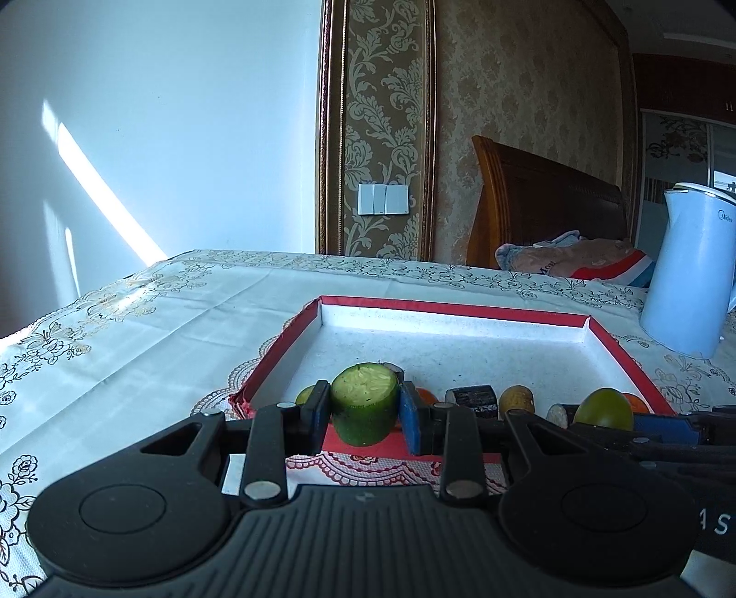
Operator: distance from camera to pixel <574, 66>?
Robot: About 139.3 centimetres.
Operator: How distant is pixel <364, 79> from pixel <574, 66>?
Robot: About 159.8 centimetres.
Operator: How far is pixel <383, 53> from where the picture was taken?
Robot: About 82.4 centimetres.
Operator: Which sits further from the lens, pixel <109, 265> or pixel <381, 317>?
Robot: Pixel <109, 265>.
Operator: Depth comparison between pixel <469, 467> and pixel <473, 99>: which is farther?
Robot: Pixel <473, 99>.
